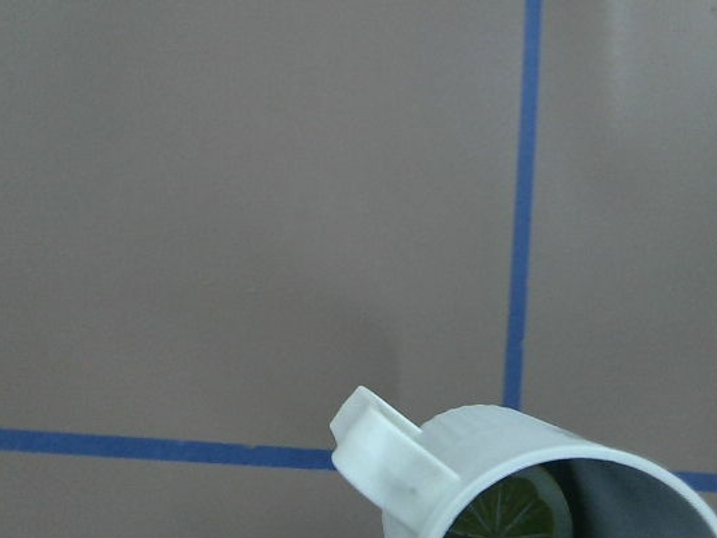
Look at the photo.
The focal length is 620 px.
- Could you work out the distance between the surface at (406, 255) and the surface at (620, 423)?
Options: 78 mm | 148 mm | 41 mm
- 148 mm
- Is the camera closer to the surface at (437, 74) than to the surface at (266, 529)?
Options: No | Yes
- No
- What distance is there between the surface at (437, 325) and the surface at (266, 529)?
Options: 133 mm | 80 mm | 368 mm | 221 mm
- 133 mm
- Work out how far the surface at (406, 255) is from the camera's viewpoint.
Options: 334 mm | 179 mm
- 334 mm
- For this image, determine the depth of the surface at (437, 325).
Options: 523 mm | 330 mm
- 330 mm
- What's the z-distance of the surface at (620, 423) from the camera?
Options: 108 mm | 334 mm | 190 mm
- 334 mm
